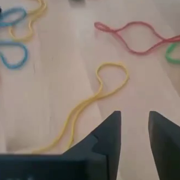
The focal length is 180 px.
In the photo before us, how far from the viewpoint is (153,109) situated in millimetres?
187

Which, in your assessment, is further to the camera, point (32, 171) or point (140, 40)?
point (140, 40)

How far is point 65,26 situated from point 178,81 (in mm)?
172

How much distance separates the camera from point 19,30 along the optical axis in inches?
10.29

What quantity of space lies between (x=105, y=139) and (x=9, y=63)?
199 mm

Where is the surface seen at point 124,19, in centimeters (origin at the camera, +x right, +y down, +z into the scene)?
(5.2, -10.7, 26.5)

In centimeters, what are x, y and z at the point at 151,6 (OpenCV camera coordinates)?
(10.0, -13.6, 27.7)

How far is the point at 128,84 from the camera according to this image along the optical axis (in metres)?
0.205

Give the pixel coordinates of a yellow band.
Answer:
(91, 98)

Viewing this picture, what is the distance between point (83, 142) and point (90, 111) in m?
0.124

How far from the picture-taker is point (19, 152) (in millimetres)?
176

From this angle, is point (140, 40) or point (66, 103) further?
point (140, 40)

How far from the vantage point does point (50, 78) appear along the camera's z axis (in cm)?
21.7

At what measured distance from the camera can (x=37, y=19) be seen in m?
0.272

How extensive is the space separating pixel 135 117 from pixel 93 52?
102mm

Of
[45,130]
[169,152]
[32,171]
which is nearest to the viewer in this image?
[32,171]

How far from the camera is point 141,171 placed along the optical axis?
6.18 inches

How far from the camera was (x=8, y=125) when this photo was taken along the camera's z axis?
0.626 feet
